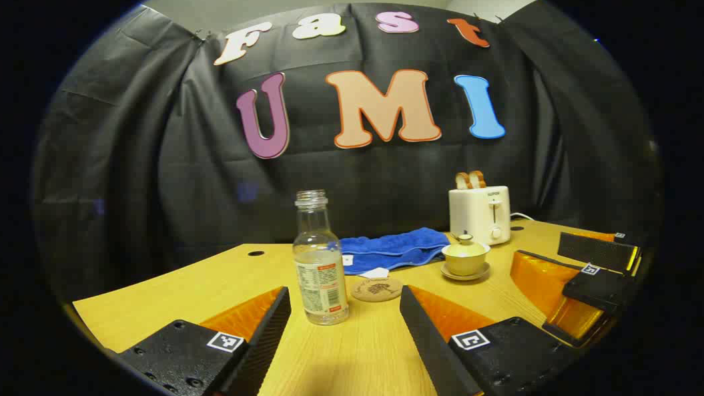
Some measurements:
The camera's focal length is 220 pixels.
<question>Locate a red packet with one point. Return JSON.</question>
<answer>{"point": null}</answer>
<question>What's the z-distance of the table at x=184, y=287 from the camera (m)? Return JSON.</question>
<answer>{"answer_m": 0.336}</answer>
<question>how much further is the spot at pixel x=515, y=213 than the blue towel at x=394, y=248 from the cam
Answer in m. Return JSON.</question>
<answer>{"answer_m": 0.106}</answer>
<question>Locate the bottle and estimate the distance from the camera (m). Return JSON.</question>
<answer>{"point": [319, 260], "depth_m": 0.224}</answer>
